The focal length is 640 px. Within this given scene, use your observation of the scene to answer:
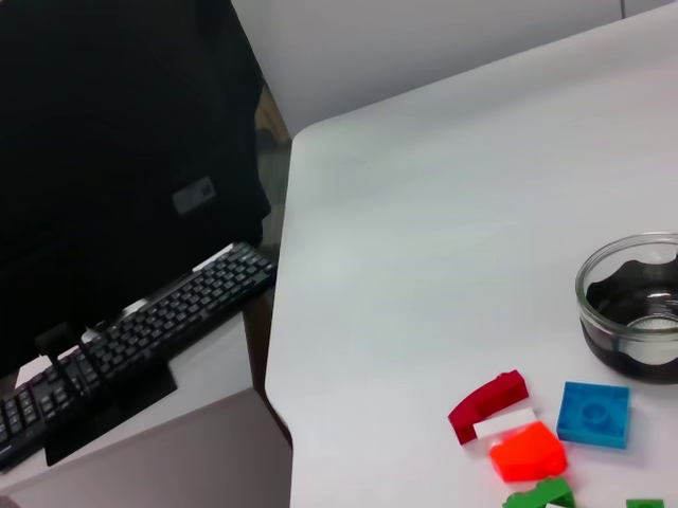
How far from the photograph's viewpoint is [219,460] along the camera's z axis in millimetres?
800

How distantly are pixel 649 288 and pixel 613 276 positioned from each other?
0.02m

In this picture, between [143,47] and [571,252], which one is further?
[143,47]

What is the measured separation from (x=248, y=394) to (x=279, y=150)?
6.380 ft

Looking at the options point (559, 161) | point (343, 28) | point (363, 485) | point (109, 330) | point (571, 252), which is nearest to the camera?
point (363, 485)

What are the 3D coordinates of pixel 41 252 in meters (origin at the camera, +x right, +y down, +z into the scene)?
(-0.326, -0.005, 0.697)

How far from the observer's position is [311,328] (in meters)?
0.47

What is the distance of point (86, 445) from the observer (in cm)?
76.3

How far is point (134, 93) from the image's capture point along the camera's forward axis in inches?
25.99

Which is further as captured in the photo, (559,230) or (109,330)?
(109,330)

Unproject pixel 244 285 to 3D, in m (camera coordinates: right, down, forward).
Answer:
(-0.137, 0.038, 0.869)

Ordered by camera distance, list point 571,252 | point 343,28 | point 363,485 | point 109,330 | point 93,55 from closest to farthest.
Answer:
1. point 363,485
2. point 571,252
3. point 93,55
4. point 343,28
5. point 109,330

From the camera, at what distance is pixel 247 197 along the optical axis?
2.639 feet

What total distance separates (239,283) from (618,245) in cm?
59.7

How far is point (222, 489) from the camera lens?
0.83 meters

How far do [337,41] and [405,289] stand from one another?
0.38 metres

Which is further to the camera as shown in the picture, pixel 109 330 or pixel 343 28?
pixel 109 330

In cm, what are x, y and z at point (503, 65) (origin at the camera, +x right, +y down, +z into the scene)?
(16.7, -20.4, 68.4)

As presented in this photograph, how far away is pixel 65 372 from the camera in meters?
0.81

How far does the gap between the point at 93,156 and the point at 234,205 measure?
183mm

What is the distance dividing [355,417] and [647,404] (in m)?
0.16

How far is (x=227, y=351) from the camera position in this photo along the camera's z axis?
2.648 feet

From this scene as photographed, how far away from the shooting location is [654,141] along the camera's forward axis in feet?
1.62
